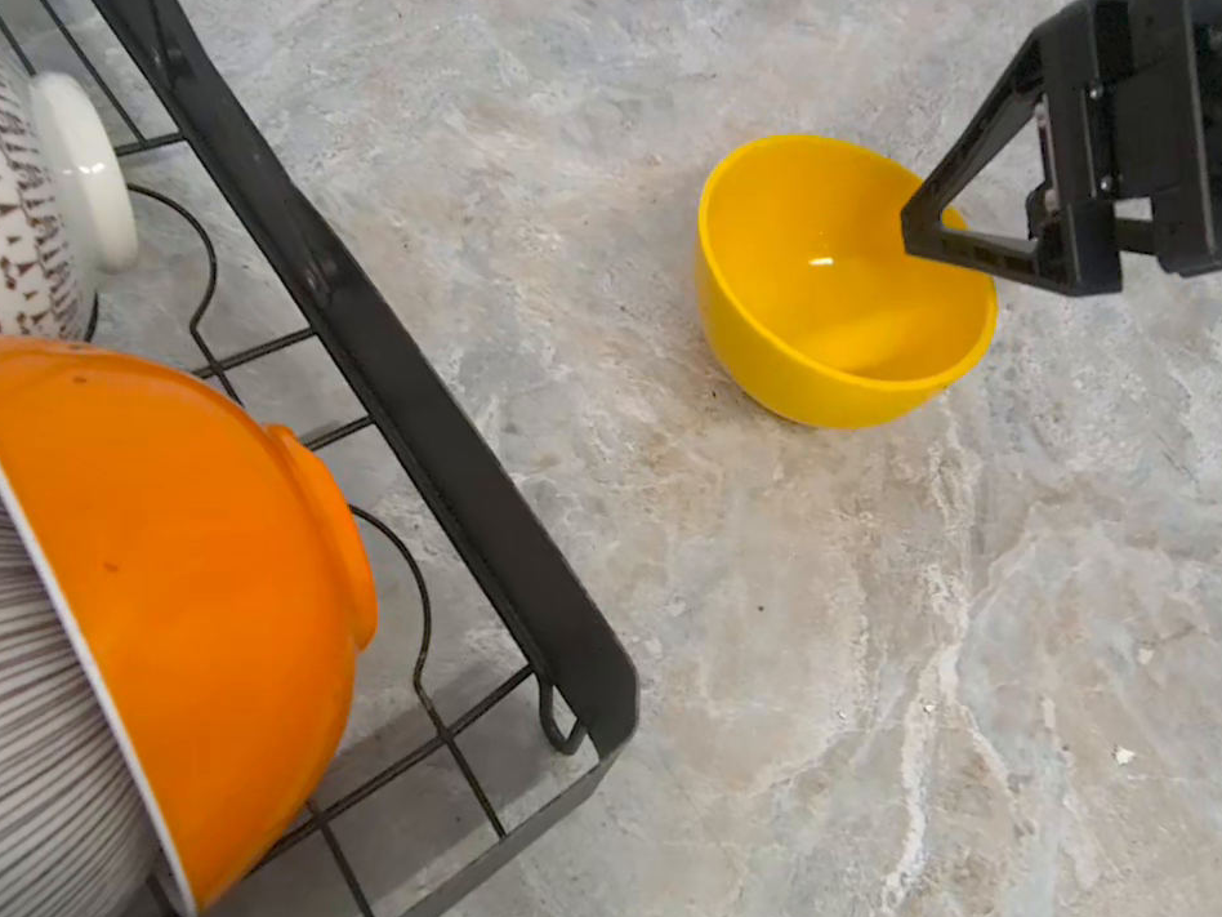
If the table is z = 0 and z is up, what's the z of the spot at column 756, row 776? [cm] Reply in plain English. Its height is 0.0 centimeters.
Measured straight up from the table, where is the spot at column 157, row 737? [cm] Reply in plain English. It's 10.1 centimeters up.
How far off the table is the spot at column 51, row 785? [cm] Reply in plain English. It's 9.3 centimeters up.
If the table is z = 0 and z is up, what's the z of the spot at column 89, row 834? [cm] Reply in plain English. It's 8.3 centimeters up.
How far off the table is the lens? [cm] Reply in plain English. It's 24.6 centimeters up.
